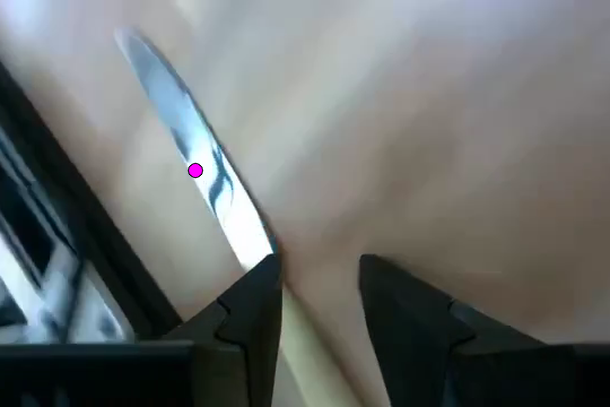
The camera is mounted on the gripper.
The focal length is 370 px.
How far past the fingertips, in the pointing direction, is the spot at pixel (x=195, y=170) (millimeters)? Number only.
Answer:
38
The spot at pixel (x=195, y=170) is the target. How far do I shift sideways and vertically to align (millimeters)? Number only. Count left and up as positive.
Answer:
45, 21
